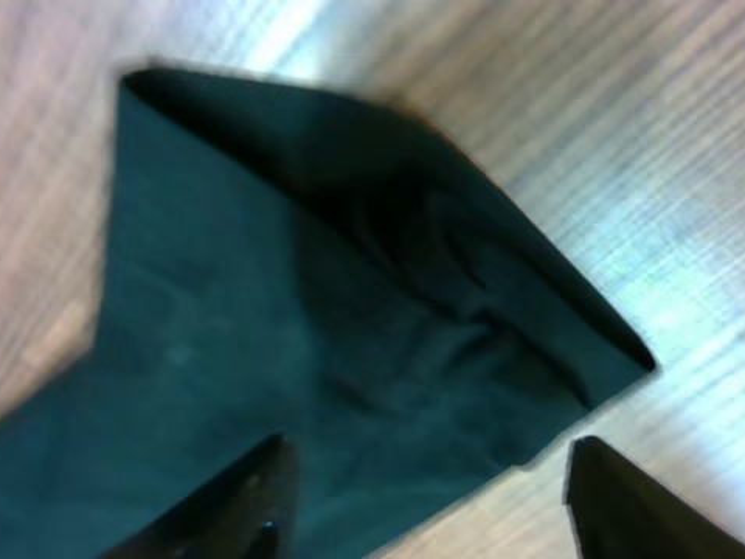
> Hey, is the dark fabric seen at (348, 309) within 20 cm of your fingertips right now? Answer yes or no.
Yes
